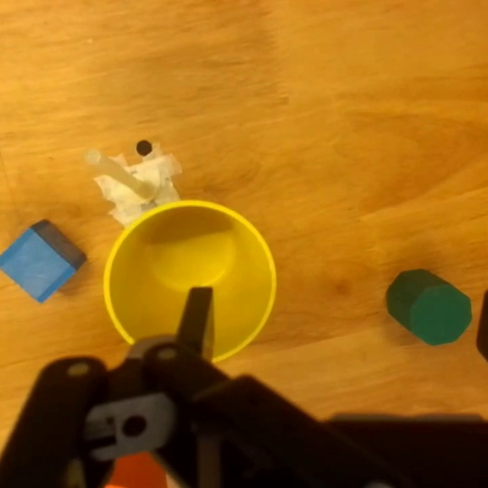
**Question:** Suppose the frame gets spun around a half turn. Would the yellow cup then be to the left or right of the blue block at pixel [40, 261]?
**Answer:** left

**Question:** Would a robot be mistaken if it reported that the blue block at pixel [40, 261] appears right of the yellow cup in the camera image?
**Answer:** yes

